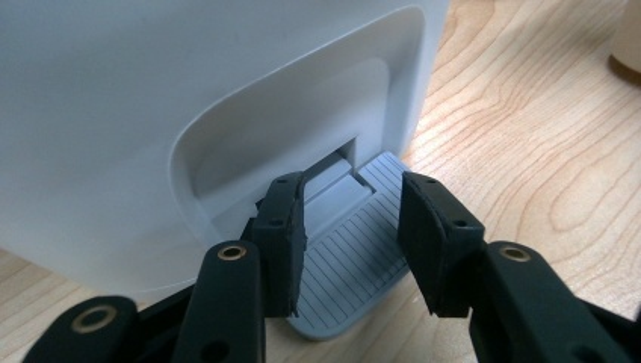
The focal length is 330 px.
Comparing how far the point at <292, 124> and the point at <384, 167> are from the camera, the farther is the point at <384, 167>.
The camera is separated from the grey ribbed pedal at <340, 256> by 10 centimetres.
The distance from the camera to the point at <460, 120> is 16 centimetres.
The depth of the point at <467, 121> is 16 centimetres.
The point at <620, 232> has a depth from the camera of 12 centimetres.
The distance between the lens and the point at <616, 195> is 13 centimetres.
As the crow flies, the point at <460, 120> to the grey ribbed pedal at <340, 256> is 10 centimetres.
